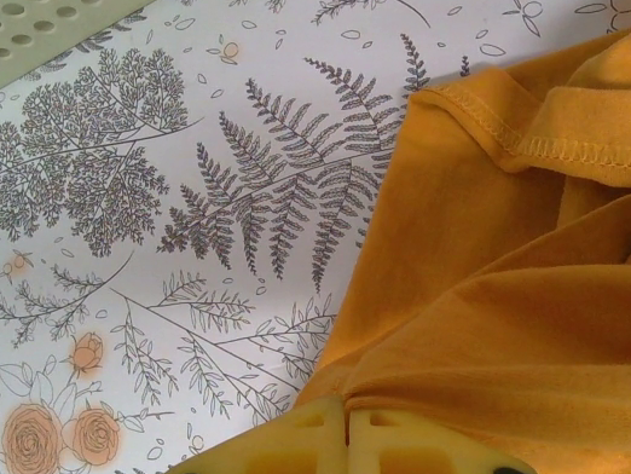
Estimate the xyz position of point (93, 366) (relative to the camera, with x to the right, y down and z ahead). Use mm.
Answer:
(-108, 63, 232)

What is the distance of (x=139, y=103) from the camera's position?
0.790ft

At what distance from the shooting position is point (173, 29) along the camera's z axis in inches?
9.40

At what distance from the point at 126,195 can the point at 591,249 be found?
20.4cm

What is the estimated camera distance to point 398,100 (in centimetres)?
19.4

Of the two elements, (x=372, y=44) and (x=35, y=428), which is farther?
(x=35, y=428)

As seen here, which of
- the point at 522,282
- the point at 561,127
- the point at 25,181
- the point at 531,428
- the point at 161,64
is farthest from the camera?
the point at 25,181

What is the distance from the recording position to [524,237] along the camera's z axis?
0.163 meters

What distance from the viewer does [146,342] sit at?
22.3cm

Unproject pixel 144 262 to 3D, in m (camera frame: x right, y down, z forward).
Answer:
(-0.082, 0.012, 0.228)

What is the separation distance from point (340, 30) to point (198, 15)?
76 mm

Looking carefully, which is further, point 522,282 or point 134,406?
point 134,406

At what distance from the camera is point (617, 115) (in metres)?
0.135

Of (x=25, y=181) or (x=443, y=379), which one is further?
(x=25, y=181)

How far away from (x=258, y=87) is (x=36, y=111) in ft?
0.445

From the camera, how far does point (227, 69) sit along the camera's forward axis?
0.225 meters

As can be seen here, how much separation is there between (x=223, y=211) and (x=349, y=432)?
156 mm

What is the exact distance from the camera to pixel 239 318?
0.680 feet

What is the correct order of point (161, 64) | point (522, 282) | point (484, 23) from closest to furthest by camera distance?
1. point (522, 282)
2. point (484, 23)
3. point (161, 64)

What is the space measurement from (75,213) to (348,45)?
0.161 meters

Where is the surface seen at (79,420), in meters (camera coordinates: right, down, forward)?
(-0.115, 0.089, 0.231)

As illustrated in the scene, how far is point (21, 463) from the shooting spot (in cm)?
24.1

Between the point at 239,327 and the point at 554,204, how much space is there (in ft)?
0.444
